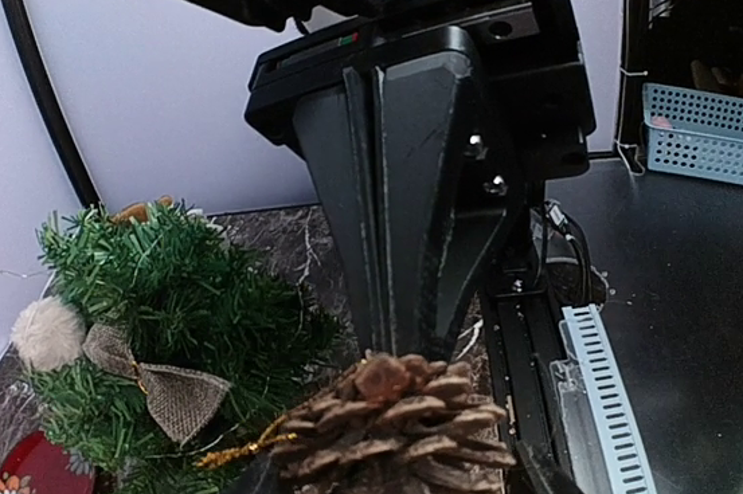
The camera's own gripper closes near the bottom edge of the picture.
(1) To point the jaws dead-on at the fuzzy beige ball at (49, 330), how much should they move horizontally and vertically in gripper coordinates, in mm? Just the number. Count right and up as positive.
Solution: (-209, -60)
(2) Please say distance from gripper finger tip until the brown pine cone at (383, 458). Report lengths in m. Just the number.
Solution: 0.021
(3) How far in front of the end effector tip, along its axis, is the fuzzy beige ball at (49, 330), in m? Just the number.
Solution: 0.114
